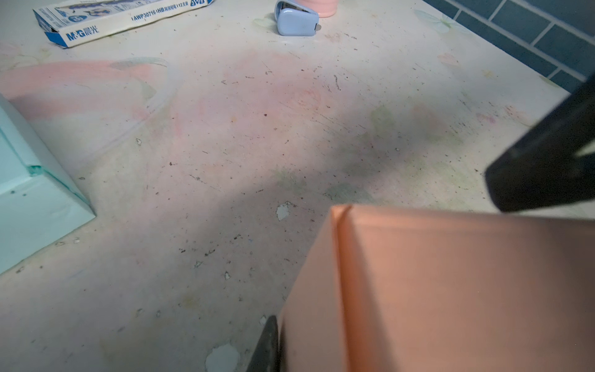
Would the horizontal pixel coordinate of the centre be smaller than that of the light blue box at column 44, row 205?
No
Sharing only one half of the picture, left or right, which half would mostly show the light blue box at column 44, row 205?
Left
